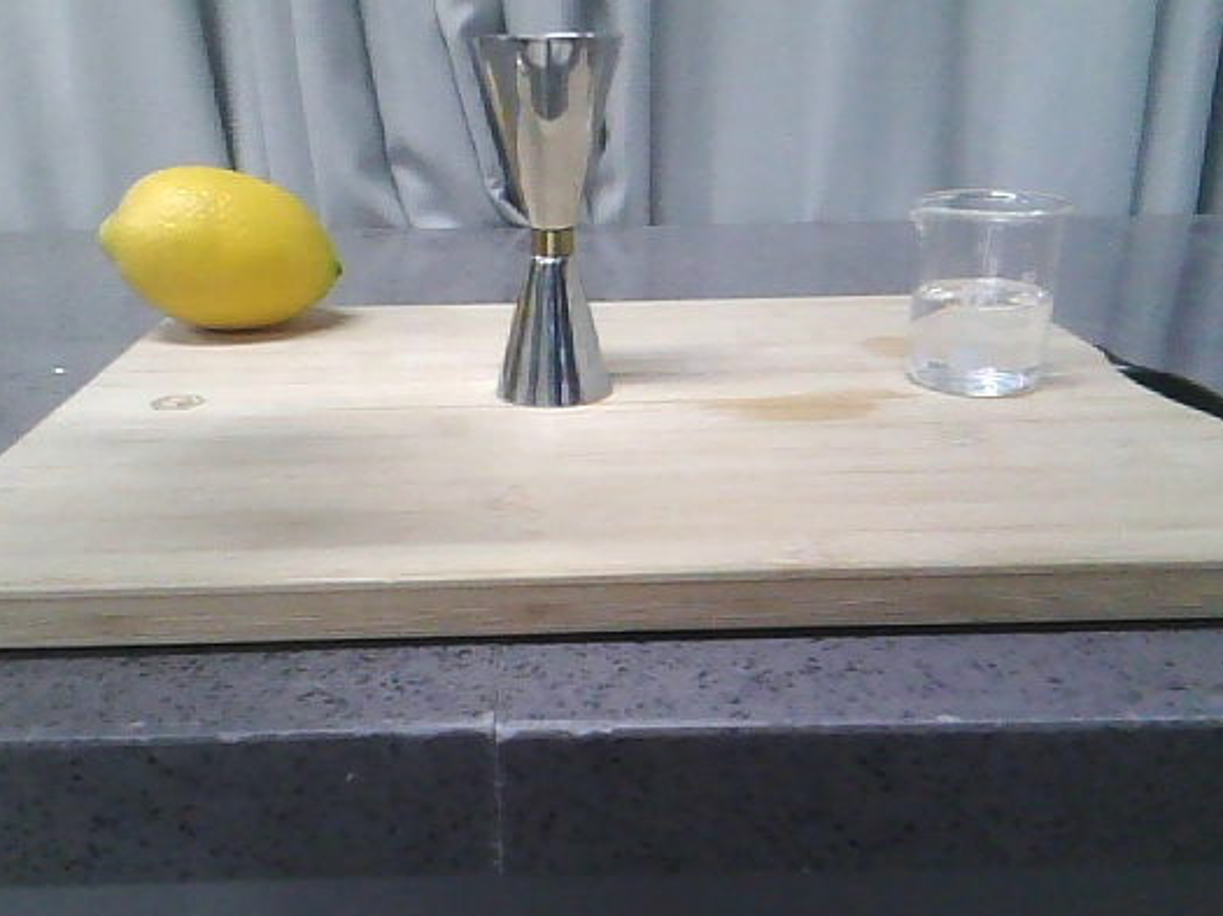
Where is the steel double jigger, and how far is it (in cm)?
(553, 85), 34.8 cm
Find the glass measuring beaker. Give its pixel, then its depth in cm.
(974, 332), 37.3 cm
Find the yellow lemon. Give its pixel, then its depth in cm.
(215, 248), 43.7 cm
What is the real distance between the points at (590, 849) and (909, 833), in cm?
7.1
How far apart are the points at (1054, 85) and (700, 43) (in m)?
0.249
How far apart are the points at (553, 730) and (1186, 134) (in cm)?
78.2
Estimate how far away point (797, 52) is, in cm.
81.1
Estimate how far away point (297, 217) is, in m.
0.454
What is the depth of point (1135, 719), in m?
0.245
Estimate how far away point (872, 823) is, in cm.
25.2
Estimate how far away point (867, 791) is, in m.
0.249
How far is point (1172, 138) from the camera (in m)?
0.808
